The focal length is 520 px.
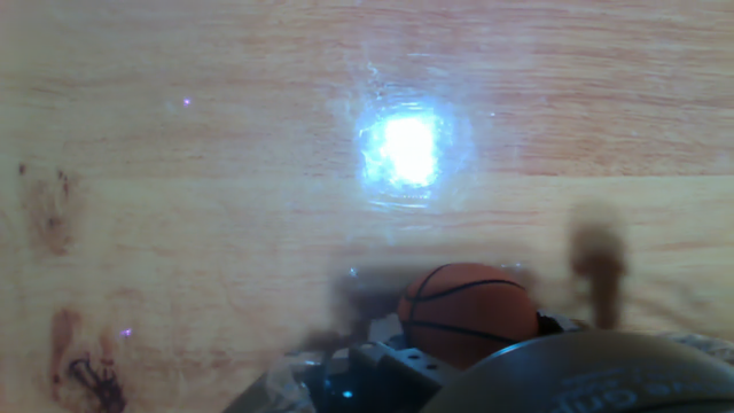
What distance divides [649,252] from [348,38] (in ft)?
0.574

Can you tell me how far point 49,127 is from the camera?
251 mm

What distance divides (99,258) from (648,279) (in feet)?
0.861

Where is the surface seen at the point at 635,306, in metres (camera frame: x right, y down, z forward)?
(0.124, 0.046, 0.247)

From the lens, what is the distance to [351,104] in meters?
0.248

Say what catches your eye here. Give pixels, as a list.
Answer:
- basketball [469, 312]

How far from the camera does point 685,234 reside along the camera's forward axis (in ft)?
0.805

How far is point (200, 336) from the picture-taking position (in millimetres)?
252

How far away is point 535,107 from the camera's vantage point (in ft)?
0.808

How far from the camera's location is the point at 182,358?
25.2cm

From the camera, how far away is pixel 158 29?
0.819ft

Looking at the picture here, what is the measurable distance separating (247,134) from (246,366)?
0.366 ft

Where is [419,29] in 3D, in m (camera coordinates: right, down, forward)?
(0.021, -0.086, 0.247)

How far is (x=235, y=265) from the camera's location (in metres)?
0.251

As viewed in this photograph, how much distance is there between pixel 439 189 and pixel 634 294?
104 mm
